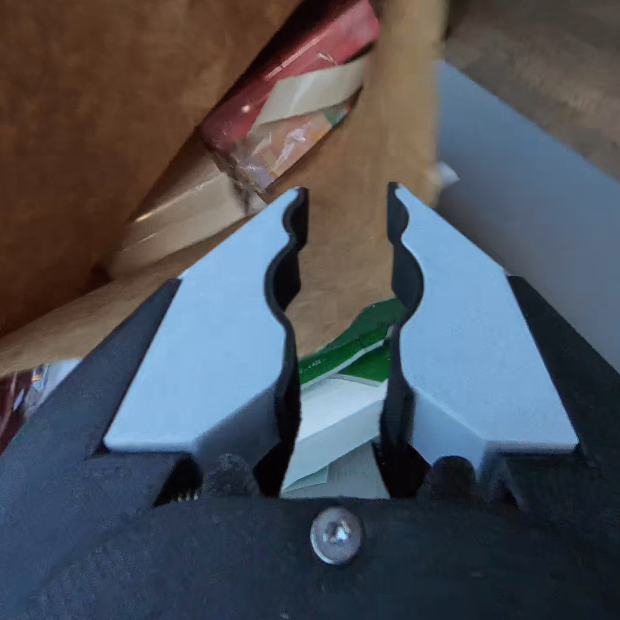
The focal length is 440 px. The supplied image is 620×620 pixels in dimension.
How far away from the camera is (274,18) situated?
23.0 centimetres

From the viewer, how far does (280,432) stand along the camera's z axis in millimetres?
83

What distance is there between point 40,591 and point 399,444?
0.971 feet

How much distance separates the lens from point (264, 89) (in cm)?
26.9

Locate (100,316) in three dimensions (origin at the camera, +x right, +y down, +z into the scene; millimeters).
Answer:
(-92, -1, 208)

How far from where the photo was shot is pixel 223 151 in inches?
11.81

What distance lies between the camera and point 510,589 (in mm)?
50

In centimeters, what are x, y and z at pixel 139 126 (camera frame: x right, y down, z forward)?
(-9.0, -10.1, 22.9)

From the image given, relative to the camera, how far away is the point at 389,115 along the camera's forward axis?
7.35 inches

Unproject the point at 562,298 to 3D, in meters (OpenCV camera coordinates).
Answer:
(0.223, -0.013, 0.369)

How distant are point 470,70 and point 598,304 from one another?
2.114 metres

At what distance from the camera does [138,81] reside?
0.211m

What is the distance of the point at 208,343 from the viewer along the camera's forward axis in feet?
0.276

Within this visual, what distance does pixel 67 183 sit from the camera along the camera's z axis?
0.221m
